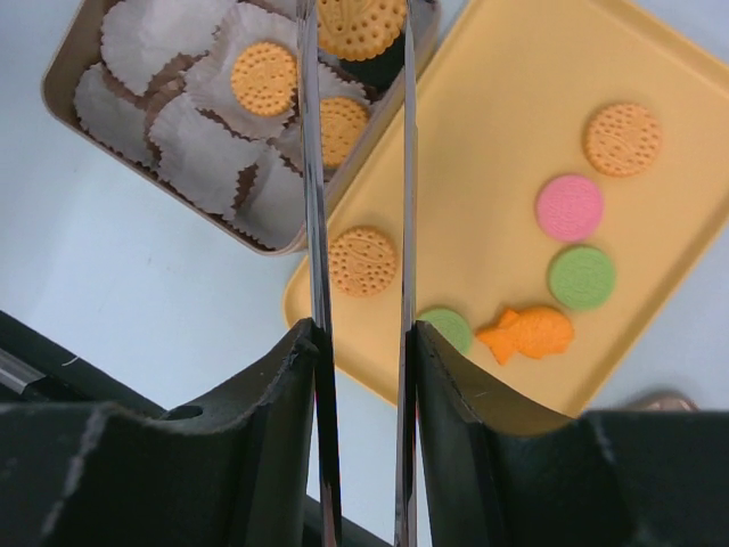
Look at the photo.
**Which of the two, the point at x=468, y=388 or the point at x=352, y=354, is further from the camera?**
the point at x=352, y=354

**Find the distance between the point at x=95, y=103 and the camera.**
12 in

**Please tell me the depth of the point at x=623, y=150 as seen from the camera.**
11 in

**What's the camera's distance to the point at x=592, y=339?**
12 in

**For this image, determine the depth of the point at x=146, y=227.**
13 in

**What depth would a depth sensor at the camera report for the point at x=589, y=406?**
13 in

